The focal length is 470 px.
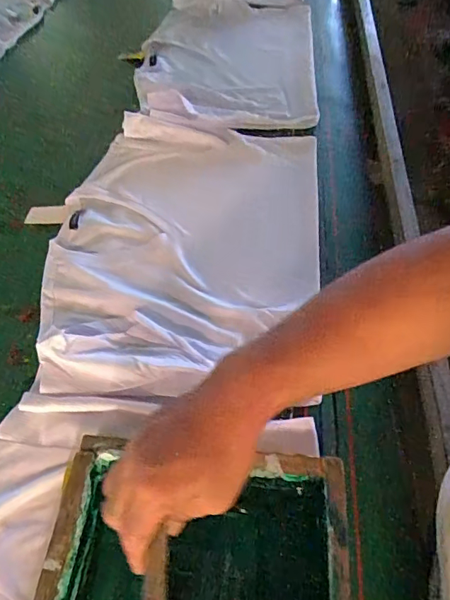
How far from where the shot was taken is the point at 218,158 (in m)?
0.818

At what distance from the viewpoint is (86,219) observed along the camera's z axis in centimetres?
73.0

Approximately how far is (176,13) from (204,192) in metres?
0.671

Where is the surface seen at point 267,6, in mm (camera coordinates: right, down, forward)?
(100, -703, 1167)

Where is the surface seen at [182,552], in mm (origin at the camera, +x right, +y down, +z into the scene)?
(-40, 241, 439)

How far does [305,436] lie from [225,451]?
196 mm

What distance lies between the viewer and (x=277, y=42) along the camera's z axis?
1072 mm

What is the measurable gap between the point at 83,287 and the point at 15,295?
9.5 cm

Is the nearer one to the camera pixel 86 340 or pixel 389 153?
pixel 86 340

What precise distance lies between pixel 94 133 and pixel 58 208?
8.18 inches

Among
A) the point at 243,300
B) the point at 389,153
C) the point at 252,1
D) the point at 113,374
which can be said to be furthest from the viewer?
the point at 252,1

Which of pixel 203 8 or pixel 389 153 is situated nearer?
pixel 389 153

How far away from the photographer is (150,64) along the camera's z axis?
1.043 m

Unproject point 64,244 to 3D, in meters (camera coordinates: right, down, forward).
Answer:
(-0.240, -0.083, 0.698)

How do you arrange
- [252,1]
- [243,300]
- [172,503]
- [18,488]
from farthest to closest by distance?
[252,1] > [243,300] > [18,488] > [172,503]

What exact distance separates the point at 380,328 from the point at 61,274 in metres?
0.460

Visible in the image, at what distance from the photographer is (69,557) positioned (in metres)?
0.408

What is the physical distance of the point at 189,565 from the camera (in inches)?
17.06

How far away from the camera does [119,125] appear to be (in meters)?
0.856

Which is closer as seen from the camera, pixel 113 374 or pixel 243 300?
pixel 113 374

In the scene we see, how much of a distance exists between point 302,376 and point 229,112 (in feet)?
2.208

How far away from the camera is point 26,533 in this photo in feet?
1.476

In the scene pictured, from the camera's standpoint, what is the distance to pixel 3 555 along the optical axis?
0.436m
